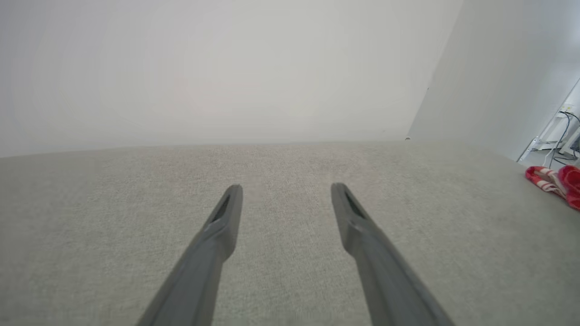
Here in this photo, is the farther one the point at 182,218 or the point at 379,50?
the point at 379,50

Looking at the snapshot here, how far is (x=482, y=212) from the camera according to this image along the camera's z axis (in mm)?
283

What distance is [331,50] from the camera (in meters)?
0.520

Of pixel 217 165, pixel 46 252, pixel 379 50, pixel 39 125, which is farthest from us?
pixel 379 50

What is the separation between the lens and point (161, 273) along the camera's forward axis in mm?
171

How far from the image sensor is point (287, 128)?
0.589 m

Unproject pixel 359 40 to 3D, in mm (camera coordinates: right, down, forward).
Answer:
(167, -268, 529)

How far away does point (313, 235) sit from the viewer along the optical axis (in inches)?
8.54

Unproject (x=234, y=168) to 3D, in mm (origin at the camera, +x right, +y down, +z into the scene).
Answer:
(-74, 19, 304)

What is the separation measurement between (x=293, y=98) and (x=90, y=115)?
429 mm

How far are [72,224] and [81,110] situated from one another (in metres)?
0.342

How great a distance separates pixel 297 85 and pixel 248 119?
144 millimetres

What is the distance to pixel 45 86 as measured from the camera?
1.271ft

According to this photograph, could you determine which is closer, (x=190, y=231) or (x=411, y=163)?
(x=190, y=231)

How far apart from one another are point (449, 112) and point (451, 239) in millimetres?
730

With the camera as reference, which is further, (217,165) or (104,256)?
(217,165)

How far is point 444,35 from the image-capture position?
23.76 inches

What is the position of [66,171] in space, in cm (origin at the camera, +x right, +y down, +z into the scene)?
(-28.1, 2.3, 27.0)

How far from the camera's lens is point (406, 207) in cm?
27.0

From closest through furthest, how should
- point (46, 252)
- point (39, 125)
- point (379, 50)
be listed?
point (46, 252) → point (39, 125) → point (379, 50)

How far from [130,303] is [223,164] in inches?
7.32

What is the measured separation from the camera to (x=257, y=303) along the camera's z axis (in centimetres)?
16.1

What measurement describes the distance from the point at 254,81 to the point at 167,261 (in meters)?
0.411
